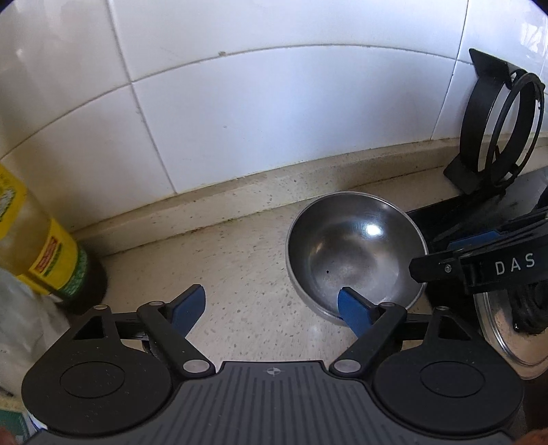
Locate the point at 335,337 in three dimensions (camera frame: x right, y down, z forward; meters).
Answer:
(0.053, 0.090, 0.200)

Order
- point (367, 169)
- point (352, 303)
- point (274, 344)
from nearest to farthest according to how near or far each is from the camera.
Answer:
point (352, 303), point (274, 344), point (367, 169)

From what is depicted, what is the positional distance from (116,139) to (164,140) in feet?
0.137

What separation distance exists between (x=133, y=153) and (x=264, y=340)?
0.638 ft

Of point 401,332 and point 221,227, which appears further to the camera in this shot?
point 221,227

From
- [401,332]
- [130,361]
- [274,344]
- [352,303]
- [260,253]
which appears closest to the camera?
[130,361]

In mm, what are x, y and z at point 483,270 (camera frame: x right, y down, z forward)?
(100, 19, 90)

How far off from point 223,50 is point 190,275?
199 millimetres

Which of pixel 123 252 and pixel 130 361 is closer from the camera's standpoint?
pixel 130 361

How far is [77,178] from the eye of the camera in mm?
180

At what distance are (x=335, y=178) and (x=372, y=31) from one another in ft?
0.534

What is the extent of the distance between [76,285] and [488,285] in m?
0.301

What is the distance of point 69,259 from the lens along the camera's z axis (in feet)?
0.568

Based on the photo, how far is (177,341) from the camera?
0.073 metres

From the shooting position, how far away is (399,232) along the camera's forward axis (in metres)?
0.198

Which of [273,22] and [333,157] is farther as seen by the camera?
[333,157]

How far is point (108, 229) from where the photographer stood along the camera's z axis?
0.226 m

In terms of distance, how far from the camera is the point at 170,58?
0.139m

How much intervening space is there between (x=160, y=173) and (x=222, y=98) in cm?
9.0

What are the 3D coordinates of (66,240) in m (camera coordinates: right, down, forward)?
(-0.185, 0.009, 0.175)

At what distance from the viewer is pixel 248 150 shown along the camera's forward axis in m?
0.229

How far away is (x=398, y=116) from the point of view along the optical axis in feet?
0.793

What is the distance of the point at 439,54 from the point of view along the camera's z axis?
0.180m
